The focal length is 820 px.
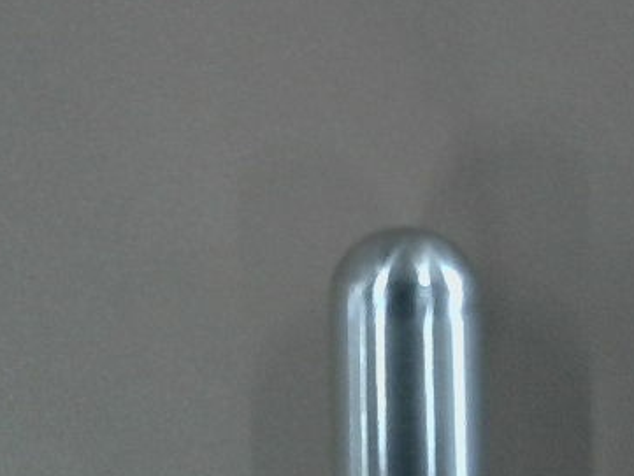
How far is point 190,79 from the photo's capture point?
0.156m

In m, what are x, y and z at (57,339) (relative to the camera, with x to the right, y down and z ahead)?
(-0.051, 0.020, 0.162)

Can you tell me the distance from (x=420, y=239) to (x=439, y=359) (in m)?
0.021

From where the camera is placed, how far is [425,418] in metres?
0.133

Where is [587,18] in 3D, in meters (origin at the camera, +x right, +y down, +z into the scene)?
(0.050, -0.040, 0.148)

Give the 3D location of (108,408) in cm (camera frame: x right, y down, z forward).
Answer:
(-4.1, 3.3, 16.2)

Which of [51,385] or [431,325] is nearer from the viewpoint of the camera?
[431,325]

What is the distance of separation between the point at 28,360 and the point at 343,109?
7.9 centimetres

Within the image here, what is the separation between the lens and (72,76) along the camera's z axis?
0.158 m

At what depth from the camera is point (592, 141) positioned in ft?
0.489

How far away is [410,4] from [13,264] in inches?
3.59

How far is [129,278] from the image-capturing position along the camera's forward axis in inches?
6.30

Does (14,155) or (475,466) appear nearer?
(475,466)

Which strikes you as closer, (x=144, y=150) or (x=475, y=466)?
(x=475, y=466)

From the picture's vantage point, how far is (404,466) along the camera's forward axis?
0.132 meters

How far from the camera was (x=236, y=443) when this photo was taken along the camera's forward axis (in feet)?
0.526

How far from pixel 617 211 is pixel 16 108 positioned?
0.379 feet

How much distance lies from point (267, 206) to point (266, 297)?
0.058 feet

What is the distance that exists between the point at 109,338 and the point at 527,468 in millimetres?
84

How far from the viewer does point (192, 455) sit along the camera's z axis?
16.1 cm

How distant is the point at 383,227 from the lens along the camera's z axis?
0.154 m
